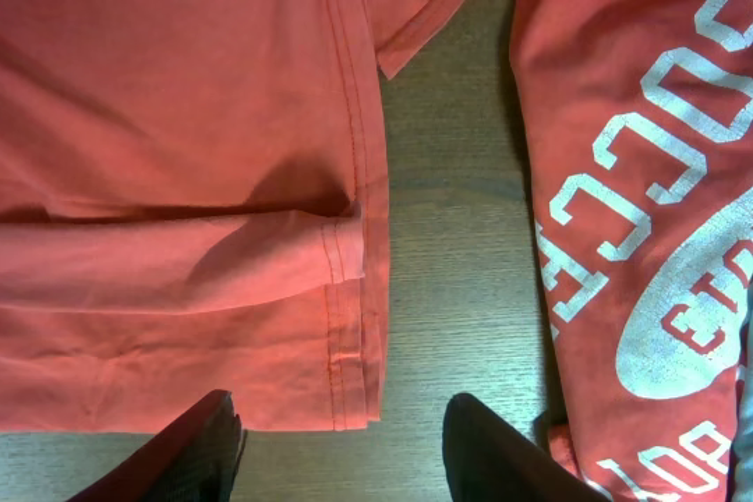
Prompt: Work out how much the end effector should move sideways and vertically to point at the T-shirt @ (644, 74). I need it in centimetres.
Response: Right: 14.6cm and up: 5.9cm.

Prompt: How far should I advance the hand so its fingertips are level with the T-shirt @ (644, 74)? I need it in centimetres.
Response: Approximately 16.1cm.

